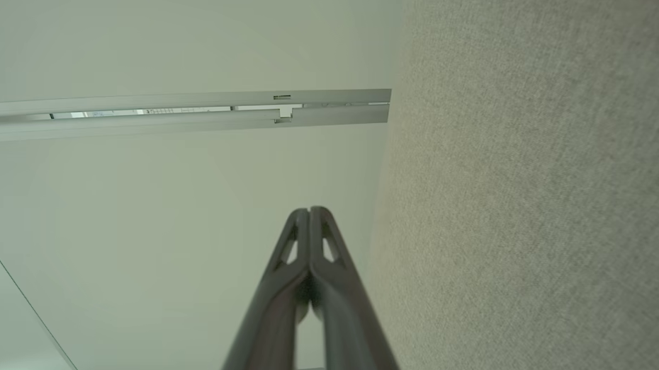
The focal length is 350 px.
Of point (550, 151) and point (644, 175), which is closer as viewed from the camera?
point (644, 175)

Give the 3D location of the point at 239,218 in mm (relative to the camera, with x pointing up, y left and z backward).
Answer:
(-77, 205, -791)

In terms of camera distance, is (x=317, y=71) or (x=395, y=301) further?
(x=317, y=71)

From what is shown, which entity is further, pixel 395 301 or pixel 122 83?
pixel 122 83

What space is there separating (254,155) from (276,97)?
5.17 inches

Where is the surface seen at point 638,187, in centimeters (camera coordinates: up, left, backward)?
(-0.1, -11.1, -13.2)

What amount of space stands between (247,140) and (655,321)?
2.137ft

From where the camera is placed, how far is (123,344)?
0.965m

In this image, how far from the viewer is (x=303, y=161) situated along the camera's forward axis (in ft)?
2.445

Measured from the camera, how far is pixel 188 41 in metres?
0.591

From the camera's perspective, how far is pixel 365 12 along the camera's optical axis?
61.9 centimetres

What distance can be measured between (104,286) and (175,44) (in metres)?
0.643

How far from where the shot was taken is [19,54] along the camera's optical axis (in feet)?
1.829

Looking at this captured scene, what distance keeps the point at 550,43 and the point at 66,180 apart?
833mm

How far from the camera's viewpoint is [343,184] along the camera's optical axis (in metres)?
0.797

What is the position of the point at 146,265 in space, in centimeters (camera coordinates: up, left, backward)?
(-19.9, 44.8, -82.5)

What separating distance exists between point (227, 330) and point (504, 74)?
3.283ft

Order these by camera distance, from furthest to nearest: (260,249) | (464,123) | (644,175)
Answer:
(260,249), (464,123), (644,175)

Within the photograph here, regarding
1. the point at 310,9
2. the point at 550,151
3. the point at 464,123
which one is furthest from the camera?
the point at 310,9

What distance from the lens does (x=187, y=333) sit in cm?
96.9

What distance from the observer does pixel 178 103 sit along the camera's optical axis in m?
0.637

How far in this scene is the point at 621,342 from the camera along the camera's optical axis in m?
0.141

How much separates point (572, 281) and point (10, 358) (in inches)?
56.27
